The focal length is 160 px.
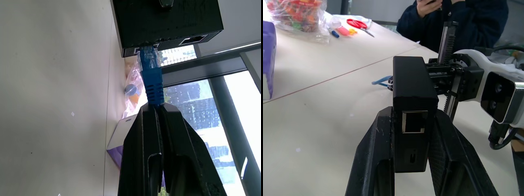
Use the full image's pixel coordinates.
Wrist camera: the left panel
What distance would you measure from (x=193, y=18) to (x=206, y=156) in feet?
0.220

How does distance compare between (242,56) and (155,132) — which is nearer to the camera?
(155,132)

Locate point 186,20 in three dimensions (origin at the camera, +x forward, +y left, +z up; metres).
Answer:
(0.083, -0.030, 0.040)

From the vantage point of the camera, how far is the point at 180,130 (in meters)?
0.064

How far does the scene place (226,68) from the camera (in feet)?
3.165

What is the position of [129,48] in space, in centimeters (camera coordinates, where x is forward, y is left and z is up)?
(8.3, 0.0, 2.6)

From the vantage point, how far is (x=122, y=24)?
0.083 m

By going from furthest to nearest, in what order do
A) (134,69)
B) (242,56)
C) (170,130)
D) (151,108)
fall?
1. (242,56)
2. (134,69)
3. (151,108)
4. (170,130)

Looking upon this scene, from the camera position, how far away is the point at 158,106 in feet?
0.294

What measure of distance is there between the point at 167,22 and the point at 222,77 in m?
1.067

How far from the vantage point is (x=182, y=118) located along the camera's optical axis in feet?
0.239

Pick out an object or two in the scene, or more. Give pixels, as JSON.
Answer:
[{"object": "blue Ethernet cable", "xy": [150, 81]}]

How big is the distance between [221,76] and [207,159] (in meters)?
1.089

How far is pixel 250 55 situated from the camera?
0.850m

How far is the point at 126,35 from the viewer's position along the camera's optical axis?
8.2cm

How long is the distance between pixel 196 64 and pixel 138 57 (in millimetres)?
974

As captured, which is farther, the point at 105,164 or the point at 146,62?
the point at 105,164

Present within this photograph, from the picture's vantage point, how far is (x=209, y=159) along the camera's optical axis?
6.2cm
